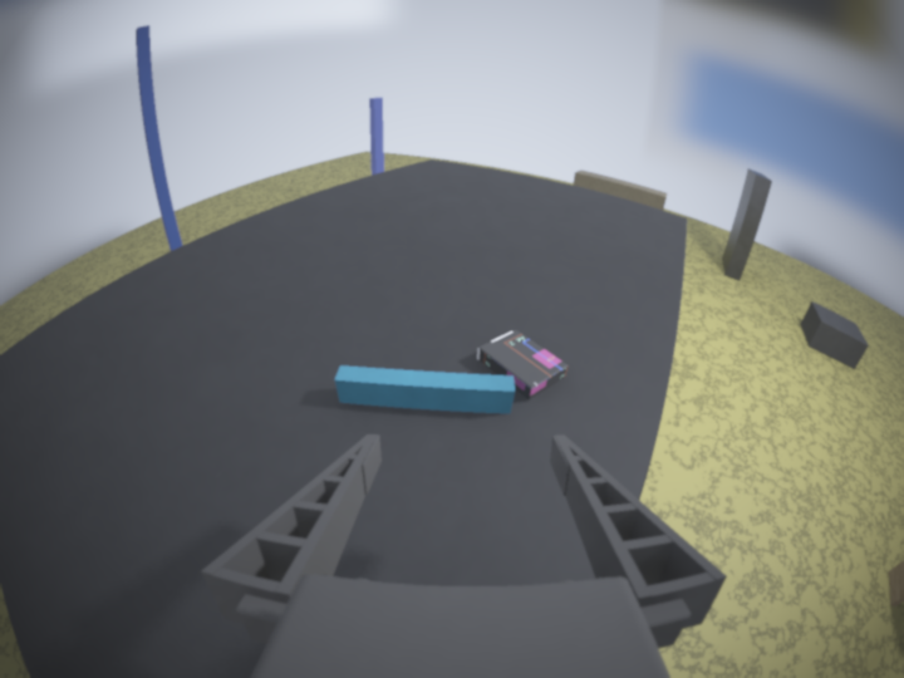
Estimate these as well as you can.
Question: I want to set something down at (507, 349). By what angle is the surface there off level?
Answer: approximately 0 degrees

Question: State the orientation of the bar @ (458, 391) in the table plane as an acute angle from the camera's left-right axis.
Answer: approximately 3 degrees

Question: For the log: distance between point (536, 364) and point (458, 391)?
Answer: approximately 6.8 centimeters

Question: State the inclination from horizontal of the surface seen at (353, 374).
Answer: approximately 1 degree

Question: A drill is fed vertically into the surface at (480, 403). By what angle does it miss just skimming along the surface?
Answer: approximately 0 degrees

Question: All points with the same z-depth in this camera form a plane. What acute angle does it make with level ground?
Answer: approximately 53 degrees

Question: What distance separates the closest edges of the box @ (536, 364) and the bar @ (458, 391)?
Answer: approximately 0.9 centimeters

